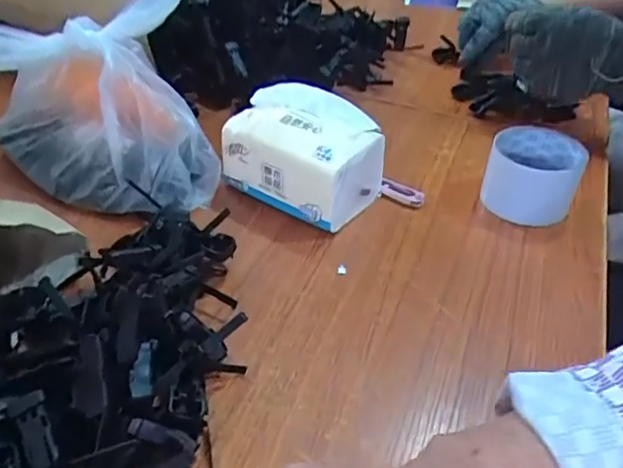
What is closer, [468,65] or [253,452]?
[253,452]

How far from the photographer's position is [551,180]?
19.47 inches

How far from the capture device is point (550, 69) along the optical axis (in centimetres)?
58.3

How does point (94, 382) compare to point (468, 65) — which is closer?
point (94, 382)

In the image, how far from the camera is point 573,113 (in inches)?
26.82

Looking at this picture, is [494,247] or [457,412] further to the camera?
[494,247]

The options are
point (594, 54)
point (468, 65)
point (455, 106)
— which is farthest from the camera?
point (468, 65)

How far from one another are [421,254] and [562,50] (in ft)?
0.887

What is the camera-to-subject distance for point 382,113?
0.730 meters

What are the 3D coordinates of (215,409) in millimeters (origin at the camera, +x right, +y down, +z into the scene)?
(-62, 114, 360)

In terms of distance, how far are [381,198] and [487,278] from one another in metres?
0.139

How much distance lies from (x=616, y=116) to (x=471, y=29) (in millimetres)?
253

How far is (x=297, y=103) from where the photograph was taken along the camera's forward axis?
1.708 feet

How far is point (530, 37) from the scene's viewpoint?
60.8 cm

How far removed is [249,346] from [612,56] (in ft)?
1.573

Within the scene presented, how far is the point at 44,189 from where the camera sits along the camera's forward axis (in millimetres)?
529

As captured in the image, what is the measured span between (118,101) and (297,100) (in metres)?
0.161

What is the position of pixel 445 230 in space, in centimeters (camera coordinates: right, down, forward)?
(12.4, -0.4, 51.3)

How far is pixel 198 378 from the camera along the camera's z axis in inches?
14.76

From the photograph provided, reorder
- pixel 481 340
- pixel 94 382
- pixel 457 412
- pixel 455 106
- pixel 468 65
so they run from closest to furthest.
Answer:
pixel 94 382 → pixel 457 412 → pixel 481 340 → pixel 455 106 → pixel 468 65

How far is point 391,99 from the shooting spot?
716mm

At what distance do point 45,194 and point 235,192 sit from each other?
0.585 feet

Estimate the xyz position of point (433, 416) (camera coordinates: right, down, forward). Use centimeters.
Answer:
(8.1, 12.2, 37.1)
